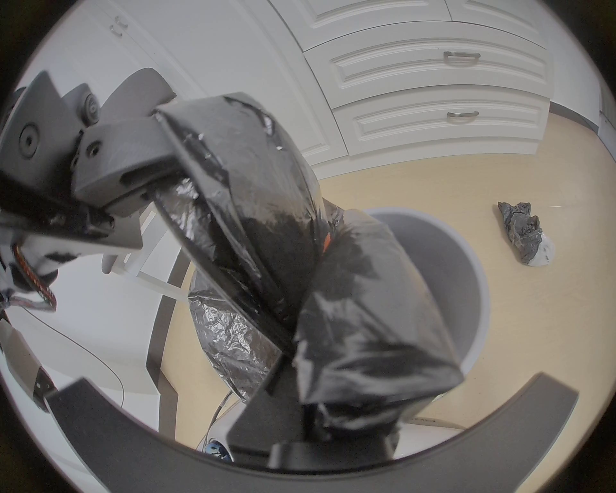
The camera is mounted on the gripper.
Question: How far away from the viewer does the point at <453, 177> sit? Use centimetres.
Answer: 40.4 centimeters.

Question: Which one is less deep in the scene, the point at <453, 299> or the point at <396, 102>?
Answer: The point at <453, 299>.

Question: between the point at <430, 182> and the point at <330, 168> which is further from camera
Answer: The point at <330, 168>.

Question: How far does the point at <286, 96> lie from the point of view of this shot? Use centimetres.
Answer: 38.7 centimeters.

